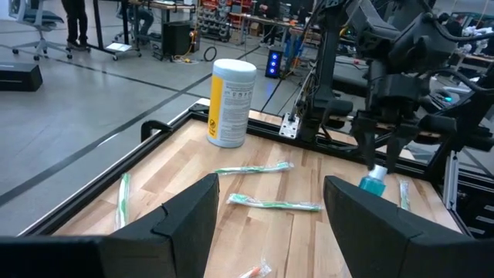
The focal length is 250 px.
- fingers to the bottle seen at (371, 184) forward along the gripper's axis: 8.7in
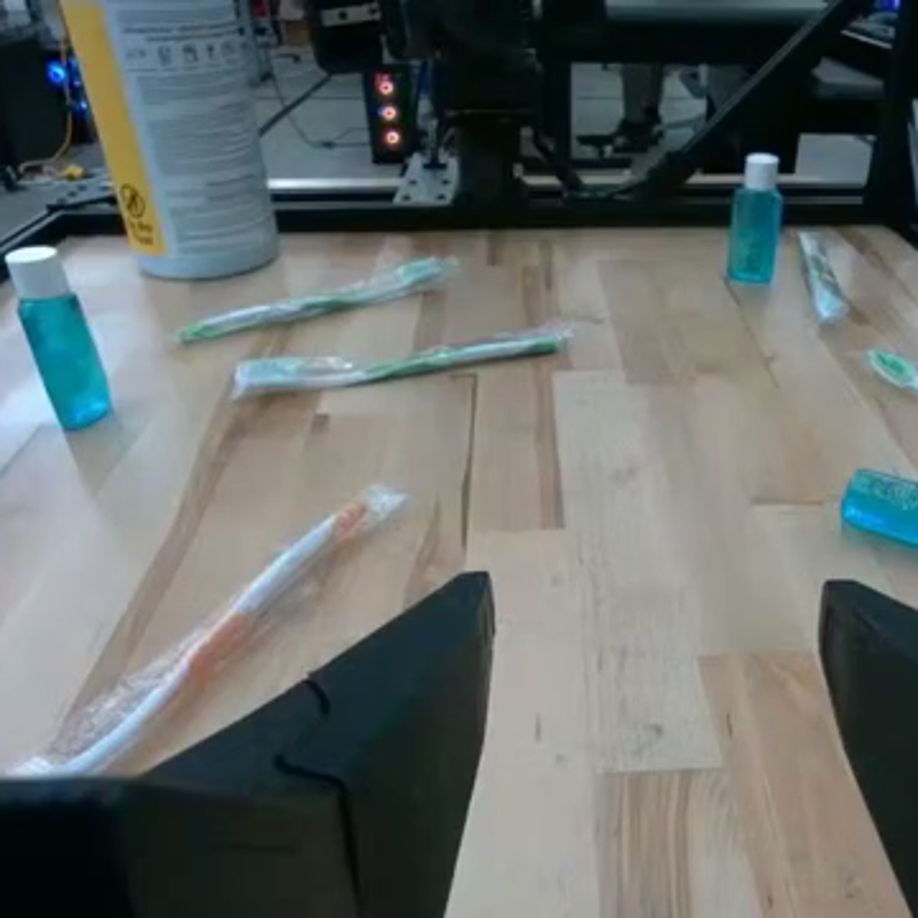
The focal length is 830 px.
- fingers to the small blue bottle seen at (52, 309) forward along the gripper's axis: 12.1in
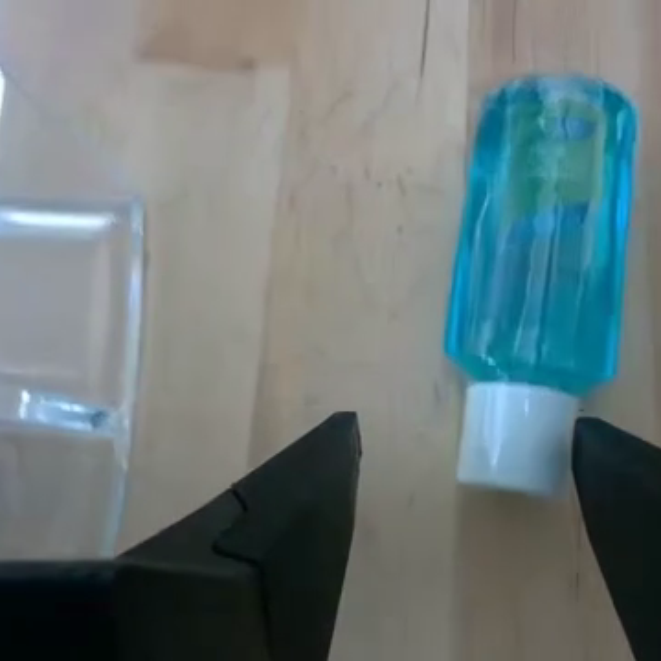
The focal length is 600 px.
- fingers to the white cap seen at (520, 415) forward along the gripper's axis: 0.3in
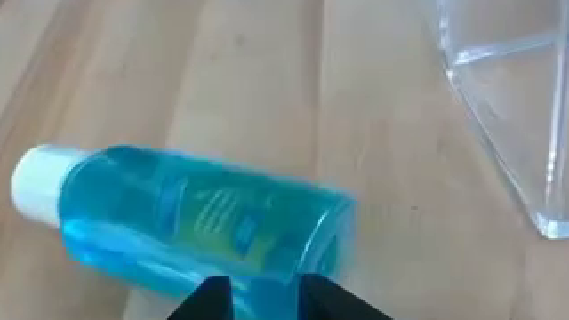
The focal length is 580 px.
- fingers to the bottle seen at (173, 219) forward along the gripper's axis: 0.7in
